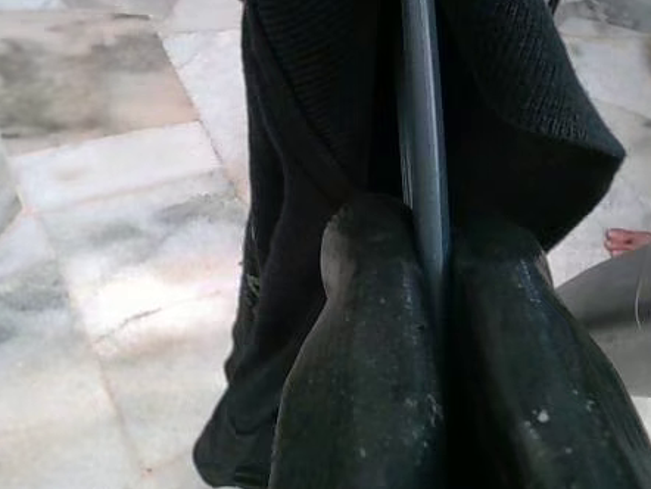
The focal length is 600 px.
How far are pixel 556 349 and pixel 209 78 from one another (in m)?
1.10

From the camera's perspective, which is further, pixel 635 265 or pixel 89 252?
pixel 89 252

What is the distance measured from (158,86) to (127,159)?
0.17 m

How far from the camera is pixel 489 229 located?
0.08 metres

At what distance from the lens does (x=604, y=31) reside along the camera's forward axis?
1.20 meters

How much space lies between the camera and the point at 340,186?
119 millimetres

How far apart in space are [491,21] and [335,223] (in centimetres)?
4.0

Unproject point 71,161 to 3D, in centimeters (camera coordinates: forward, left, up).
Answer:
(99.8, 41.1, 13.7)

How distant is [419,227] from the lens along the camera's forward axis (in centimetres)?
8.1

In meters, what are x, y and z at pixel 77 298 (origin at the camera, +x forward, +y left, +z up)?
(0.892, 0.353, -0.075)

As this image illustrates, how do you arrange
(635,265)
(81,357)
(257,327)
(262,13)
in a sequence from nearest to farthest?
(262,13)
(257,327)
(635,265)
(81,357)

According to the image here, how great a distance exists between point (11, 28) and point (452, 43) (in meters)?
1.25

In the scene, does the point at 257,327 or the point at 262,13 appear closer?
the point at 262,13

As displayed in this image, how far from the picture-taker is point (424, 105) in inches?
3.43

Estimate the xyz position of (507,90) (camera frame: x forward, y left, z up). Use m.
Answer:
(0.092, -0.029, 0.025)

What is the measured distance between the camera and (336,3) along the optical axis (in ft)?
0.32

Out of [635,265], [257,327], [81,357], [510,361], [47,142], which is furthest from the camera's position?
[47,142]

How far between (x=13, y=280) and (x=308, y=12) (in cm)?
92.1

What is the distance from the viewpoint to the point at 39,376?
2.752ft

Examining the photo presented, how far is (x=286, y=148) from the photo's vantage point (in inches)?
4.70

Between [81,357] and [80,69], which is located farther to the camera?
[80,69]

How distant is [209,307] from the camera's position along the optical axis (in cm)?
89.6

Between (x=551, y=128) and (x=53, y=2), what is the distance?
1.29 meters
